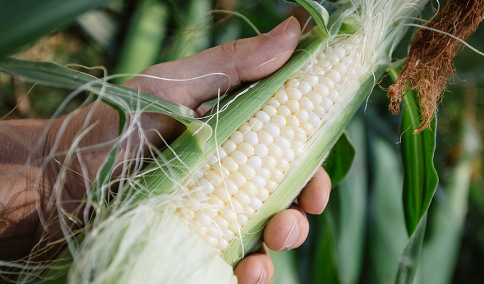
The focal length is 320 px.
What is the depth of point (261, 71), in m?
0.18
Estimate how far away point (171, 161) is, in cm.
14.8
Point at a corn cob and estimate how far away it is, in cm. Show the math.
Position in the image: (266, 147)
Edges: (193, 231), (354, 39)
Apparent span = √((354 - 193)² + (231 - 39)²) = 251 px
Physical span ≈ 12.5 cm
Distance from the camera = focal length × physical span / apparent span = 320 × 12.5 / 251 = 15.9 cm
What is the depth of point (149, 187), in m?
0.14
